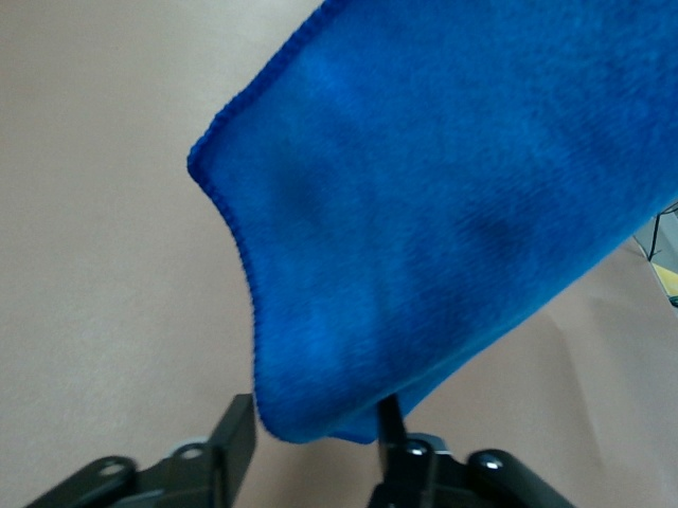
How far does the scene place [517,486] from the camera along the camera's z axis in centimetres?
9.7

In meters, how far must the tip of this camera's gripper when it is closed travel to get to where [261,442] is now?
0.173

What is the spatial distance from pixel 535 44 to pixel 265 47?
0.624 m

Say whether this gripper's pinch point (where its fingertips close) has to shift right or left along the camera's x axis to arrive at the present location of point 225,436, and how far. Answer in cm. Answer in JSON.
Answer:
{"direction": "left", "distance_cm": 2.6}

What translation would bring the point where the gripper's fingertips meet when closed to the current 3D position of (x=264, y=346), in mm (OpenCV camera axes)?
(-16, -32, -24)

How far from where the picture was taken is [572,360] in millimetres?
532

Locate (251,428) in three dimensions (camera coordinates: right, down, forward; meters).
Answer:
(-0.035, 0.066, 0.160)

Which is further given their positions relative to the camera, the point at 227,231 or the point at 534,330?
the point at 534,330

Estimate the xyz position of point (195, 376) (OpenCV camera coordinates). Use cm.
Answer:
(-11.4, 9.1, 31.7)

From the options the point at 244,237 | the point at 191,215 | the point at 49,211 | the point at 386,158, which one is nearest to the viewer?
the point at 386,158

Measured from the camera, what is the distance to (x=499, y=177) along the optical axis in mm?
116

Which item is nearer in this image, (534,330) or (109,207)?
(109,207)

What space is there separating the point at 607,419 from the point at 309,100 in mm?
547

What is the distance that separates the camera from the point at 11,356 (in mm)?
273

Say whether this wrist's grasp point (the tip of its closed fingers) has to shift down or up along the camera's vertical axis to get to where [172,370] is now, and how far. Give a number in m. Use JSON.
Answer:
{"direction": "down", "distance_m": 0.024}

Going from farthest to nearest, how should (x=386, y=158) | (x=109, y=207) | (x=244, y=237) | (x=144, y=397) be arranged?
(x=109, y=207) > (x=144, y=397) > (x=244, y=237) > (x=386, y=158)

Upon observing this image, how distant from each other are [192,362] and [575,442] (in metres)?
0.417

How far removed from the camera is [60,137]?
15.14 inches

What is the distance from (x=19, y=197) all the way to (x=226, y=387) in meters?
0.232

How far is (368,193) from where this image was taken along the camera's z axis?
0.138 metres

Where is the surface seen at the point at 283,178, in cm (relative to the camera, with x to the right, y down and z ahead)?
(-2.2, -3.0, 15.3)

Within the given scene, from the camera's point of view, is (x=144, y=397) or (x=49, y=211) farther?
(x=49, y=211)

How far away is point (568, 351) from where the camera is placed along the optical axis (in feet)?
1.764

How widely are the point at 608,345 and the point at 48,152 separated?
2.370 ft

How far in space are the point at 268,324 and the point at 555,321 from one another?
53.4 cm

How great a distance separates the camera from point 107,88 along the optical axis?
1.462ft

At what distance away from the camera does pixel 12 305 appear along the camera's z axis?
28.9cm
